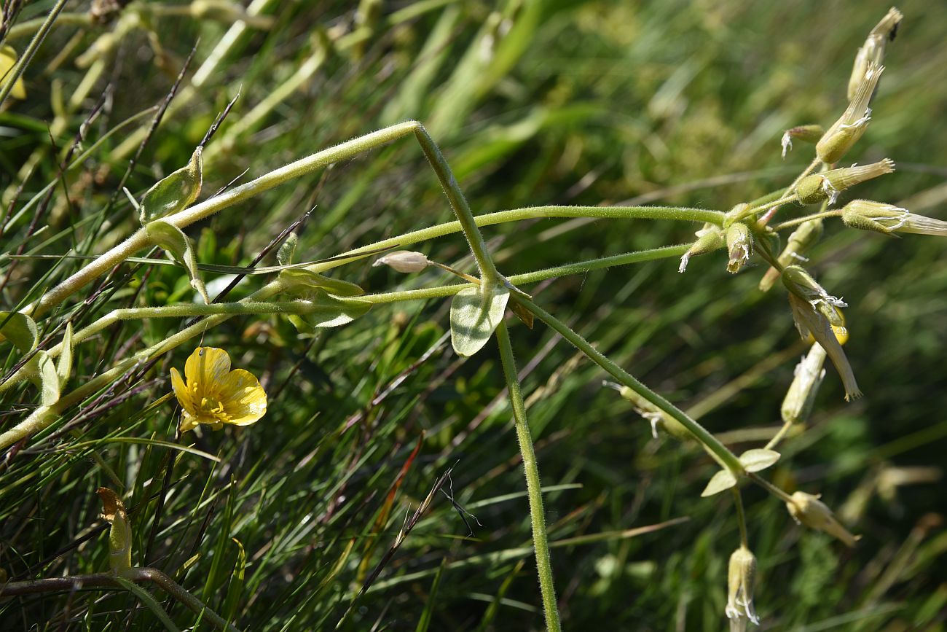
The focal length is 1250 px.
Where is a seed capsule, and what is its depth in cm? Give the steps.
Location: (851, 119)
Edges: (826, 162), (881, 66)
Span in pixels = sqrt((881 - 826)**2 + (162 - 66)**2) = 111 px
Physical span ~ 1.5 cm
Depth = focal length * physical span / span in pixels = 1250 * 1.5 / 111 = 16.9 cm
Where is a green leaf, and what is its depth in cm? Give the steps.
Location: (116, 531)
Edges: (107, 487), (124, 574)
Span in pixels = sqrt((124 - 107)**2 + (574 - 487)**2) = 89 px
Physical span ~ 1.2 cm
Depth = focal length * physical span / span in pixels = 1250 * 1.2 / 89 = 16.9 cm
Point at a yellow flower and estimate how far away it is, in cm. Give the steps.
Location: (217, 391)
Edges: (171, 370), (265, 413)
Span in pixels = sqrt((265 - 171)**2 + (413 - 370)**2) = 103 px
Physical span ~ 1.4 cm
Depth = focal length * physical span / span in pixels = 1250 * 1.4 / 103 = 17.0 cm
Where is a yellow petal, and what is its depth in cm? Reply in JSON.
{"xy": [242, 397], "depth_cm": 17.6}
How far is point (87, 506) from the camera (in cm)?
19.1
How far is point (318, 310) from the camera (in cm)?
16.8
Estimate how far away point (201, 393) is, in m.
0.171
